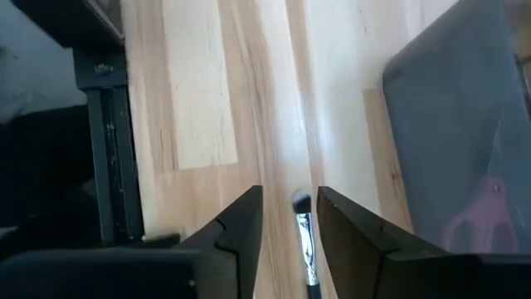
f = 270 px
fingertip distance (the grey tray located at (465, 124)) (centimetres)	8.7
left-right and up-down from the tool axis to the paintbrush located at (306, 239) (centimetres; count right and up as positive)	1.4, -5.0
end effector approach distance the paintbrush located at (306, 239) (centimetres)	3.6
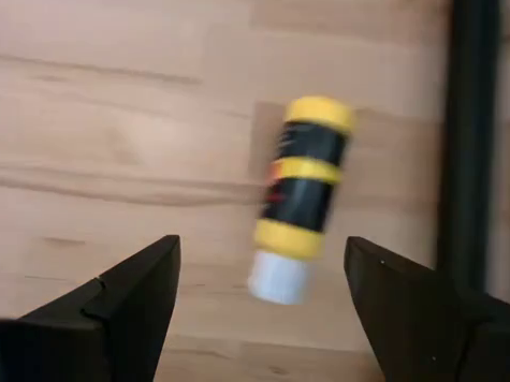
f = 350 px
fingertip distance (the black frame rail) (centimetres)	14.3
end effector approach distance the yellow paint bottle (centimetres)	5.5
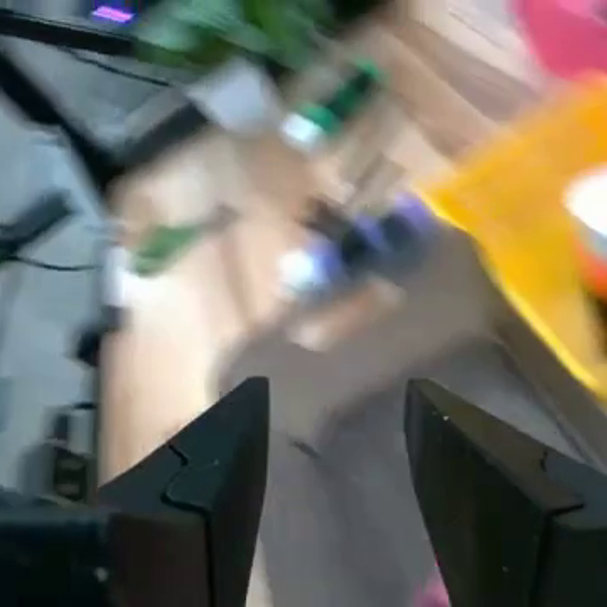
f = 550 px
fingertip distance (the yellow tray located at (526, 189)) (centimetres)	26.0
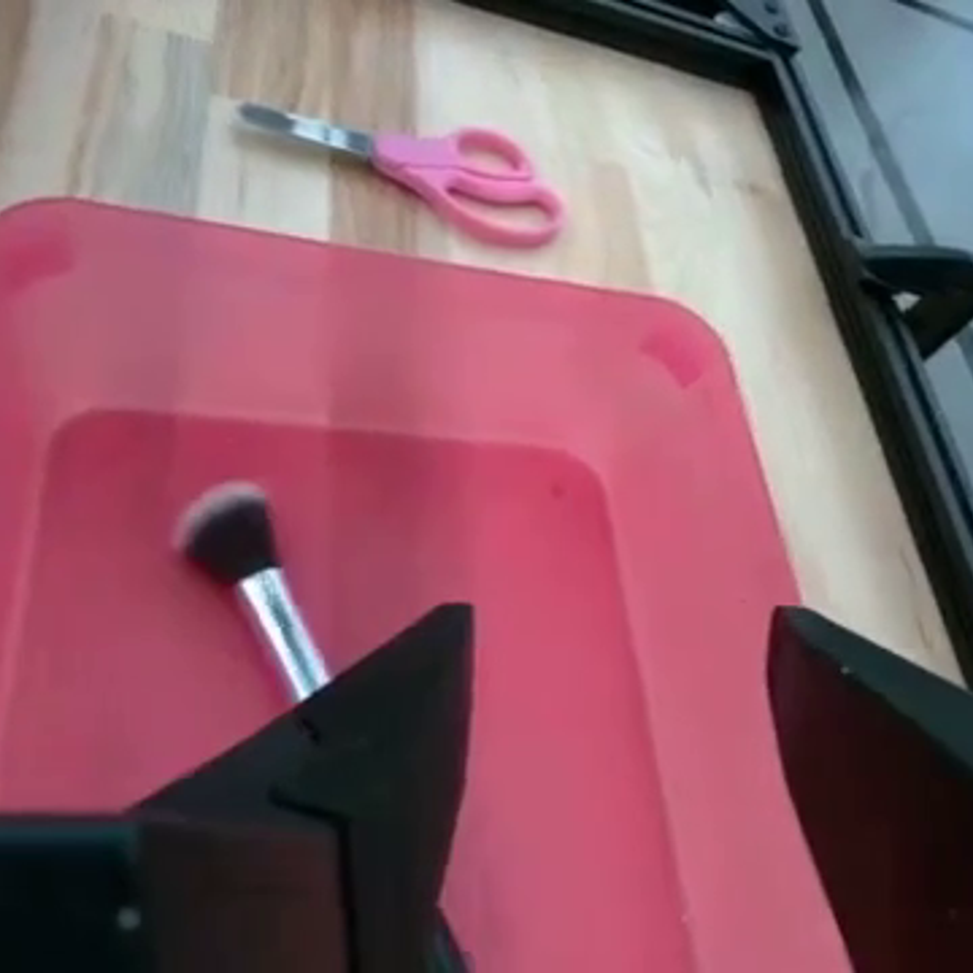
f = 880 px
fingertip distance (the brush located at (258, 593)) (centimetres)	14.3
